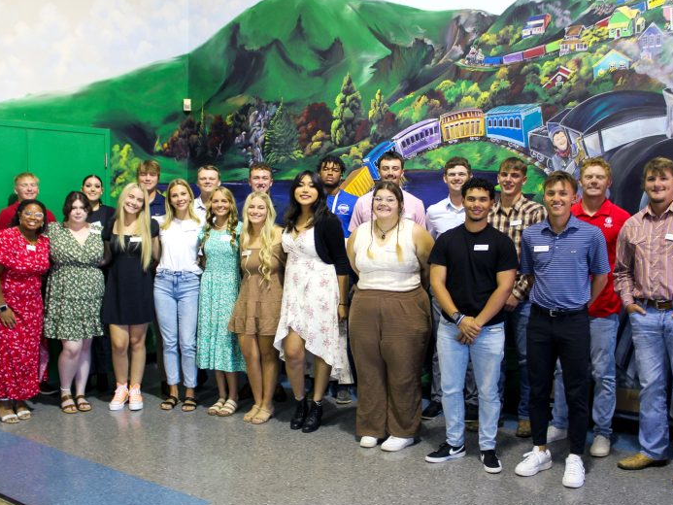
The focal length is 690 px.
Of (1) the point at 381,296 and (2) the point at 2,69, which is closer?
(1) the point at 381,296

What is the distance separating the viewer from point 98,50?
6564 millimetres

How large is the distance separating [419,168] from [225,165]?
242 cm

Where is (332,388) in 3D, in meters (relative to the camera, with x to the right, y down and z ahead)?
(-0.03, 1.03, 5.24)

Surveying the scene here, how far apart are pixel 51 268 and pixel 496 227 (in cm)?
297

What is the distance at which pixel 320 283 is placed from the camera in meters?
4.20

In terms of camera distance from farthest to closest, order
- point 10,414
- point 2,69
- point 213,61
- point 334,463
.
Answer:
point 213,61
point 2,69
point 10,414
point 334,463

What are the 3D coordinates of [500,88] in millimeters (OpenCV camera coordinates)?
(1165, -1161, 4909)

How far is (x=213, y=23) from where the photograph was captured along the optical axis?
23.3ft

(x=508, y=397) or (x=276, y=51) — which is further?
(x=276, y=51)

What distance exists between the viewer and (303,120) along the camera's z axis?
6388 mm

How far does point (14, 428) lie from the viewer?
14.4 ft

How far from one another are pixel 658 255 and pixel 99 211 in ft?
12.2

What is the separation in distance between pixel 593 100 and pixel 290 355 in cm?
254

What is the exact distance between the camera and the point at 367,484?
137 inches

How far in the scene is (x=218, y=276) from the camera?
459 cm

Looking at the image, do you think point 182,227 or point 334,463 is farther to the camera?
point 182,227

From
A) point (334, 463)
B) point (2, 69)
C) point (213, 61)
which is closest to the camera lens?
point (334, 463)

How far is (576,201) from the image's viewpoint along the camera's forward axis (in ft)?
13.7

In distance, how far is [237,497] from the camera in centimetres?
332

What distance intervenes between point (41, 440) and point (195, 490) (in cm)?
132

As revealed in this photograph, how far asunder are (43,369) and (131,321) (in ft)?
2.51

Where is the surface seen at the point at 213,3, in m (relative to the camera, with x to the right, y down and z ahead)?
(-1.26, -2.54, 7.10)
